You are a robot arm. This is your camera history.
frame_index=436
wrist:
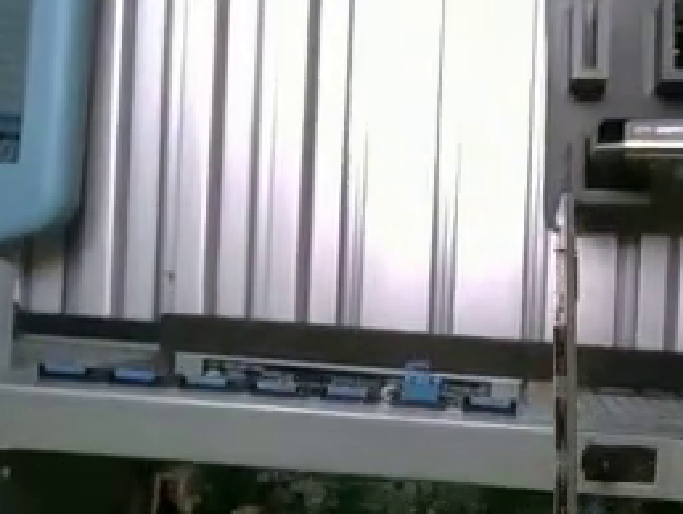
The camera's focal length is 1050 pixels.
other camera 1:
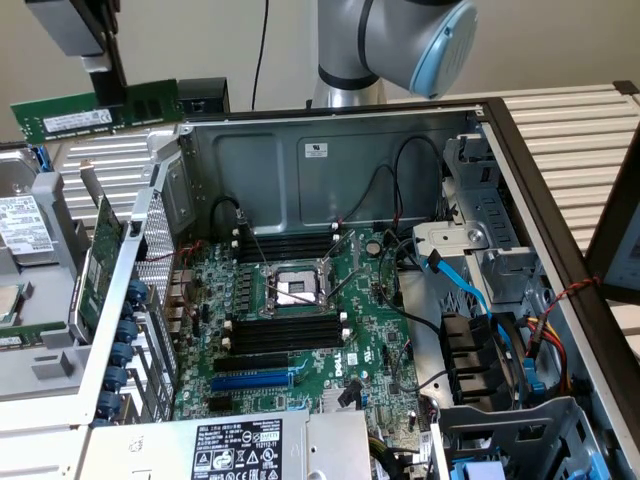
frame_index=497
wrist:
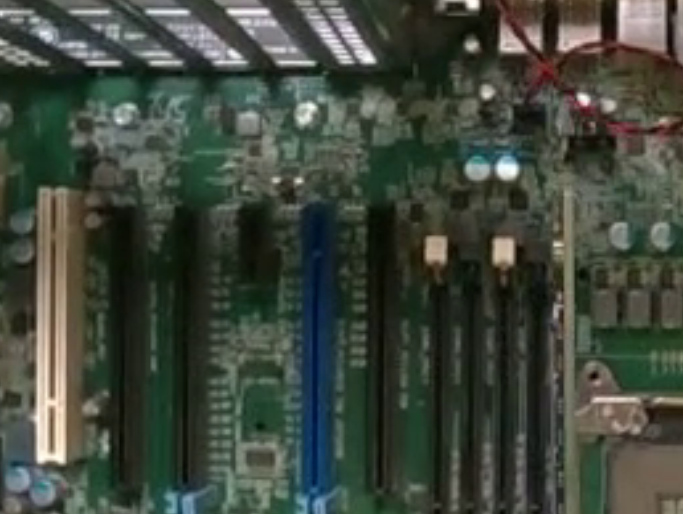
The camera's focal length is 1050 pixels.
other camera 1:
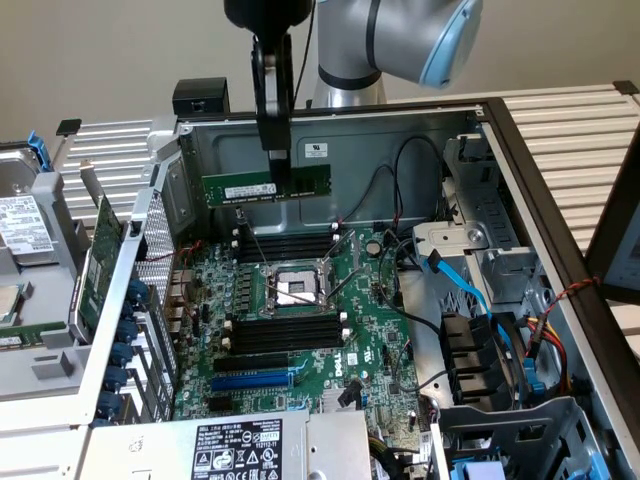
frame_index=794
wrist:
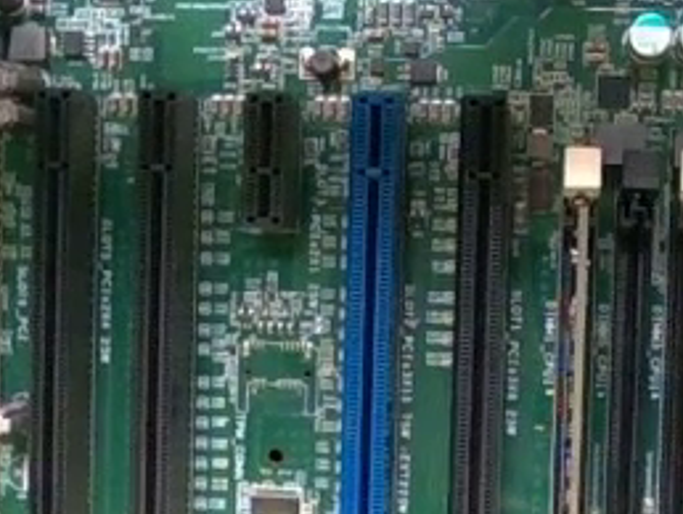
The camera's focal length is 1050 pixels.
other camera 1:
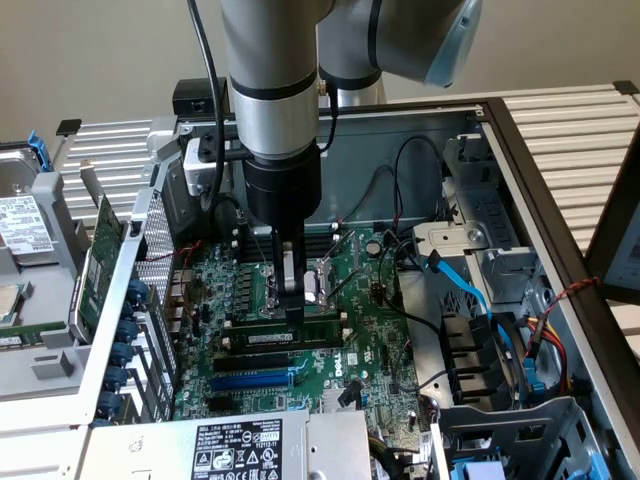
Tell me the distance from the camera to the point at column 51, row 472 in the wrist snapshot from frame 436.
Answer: 34.3 centimeters.
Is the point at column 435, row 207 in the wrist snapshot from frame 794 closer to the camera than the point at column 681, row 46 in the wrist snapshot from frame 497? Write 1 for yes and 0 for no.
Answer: 1
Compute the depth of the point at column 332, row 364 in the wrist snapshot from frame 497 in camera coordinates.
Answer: 33.4 centimeters.
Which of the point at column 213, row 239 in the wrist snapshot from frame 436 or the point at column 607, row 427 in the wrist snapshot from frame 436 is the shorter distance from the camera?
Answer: The point at column 607, row 427 in the wrist snapshot from frame 436.
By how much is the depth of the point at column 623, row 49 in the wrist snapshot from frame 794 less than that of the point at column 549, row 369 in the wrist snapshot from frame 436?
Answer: 22.7 centimeters.
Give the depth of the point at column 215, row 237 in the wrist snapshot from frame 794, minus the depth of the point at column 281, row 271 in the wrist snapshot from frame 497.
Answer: -13.1 centimeters.
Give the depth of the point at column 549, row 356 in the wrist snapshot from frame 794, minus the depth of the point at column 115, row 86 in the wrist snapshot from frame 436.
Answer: -26.8 centimeters.
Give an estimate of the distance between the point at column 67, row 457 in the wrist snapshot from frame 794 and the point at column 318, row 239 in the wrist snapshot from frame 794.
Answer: 6.4 centimeters.
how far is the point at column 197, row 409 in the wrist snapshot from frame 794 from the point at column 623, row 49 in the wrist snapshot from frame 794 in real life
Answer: 10.9 centimeters.
